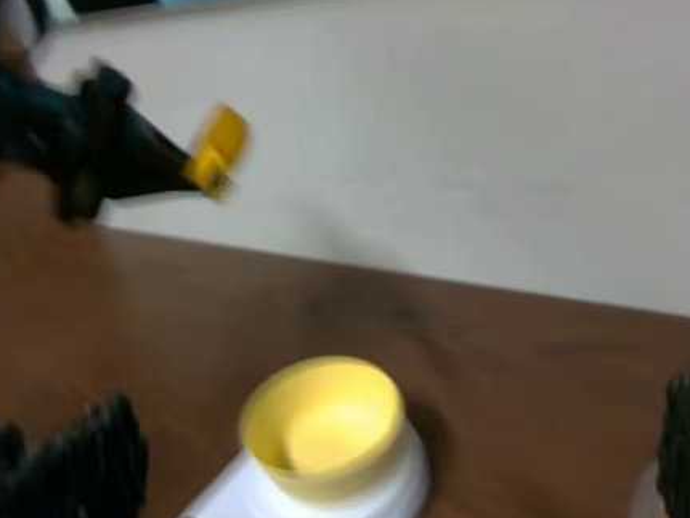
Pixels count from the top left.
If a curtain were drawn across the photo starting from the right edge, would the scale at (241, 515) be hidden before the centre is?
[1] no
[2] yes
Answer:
[1] no
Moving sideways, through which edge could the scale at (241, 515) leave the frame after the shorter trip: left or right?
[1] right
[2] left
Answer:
[2] left
